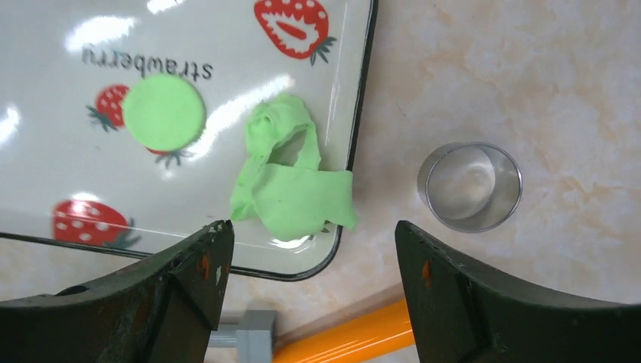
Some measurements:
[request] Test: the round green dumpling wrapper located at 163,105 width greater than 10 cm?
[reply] No.
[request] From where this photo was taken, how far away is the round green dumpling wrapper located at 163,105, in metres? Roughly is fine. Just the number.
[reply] 0.27
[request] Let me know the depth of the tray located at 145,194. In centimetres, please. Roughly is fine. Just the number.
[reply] 28
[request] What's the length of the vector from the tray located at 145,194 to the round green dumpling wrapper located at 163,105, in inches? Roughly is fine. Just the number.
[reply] 3
